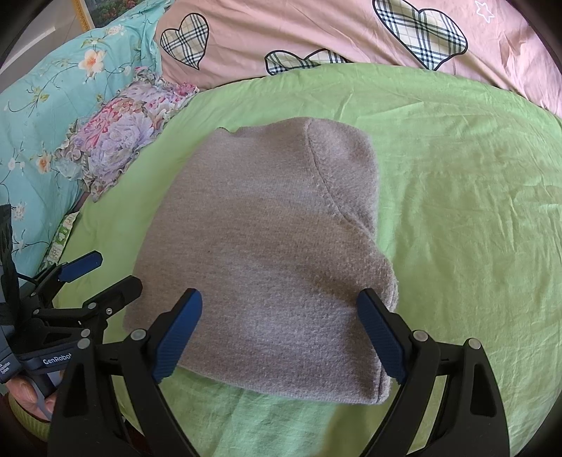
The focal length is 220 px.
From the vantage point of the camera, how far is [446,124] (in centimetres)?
22.6

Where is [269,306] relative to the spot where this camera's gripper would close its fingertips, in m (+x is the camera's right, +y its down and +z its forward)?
(-0.007, 0.011, 0.004)

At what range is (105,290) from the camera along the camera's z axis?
4.42 inches

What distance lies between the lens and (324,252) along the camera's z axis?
0.13m

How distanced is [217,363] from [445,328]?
0.16 metres

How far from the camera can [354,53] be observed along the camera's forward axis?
324 mm

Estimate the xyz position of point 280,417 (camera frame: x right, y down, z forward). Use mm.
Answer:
(1, 137, 117)

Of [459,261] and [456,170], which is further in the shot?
[456,170]

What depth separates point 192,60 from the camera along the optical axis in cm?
43.1

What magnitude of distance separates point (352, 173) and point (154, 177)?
35.9 cm

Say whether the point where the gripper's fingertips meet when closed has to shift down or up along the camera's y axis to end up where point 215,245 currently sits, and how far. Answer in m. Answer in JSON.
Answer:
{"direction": "up", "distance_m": 0.026}

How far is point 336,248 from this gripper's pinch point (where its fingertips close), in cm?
4.4

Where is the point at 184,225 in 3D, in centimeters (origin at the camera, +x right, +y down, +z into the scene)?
(-8.0, -0.6, 17.1)

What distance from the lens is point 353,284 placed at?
0.392ft

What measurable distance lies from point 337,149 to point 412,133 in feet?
0.49

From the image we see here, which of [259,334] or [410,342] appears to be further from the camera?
[259,334]

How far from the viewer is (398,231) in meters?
0.18

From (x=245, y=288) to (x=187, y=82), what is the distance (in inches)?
26.96

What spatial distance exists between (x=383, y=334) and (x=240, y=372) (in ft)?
0.30

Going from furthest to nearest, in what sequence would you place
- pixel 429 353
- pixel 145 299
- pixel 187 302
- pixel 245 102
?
pixel 245 102 > pixel 145 299 > pixel 187 302 > pixel 429 353

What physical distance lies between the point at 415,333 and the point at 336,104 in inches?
13.72

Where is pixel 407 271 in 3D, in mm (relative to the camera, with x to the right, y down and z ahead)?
(106, 33, 154)

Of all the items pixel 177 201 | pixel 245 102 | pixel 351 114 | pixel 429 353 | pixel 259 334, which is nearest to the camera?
pixel 429 353

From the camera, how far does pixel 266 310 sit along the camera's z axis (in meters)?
0.13

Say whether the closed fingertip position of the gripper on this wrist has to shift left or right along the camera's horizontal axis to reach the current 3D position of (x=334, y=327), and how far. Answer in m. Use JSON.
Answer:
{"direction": "right", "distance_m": 0.033}

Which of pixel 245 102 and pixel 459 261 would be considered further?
pixel 245 102

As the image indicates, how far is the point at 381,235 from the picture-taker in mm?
183
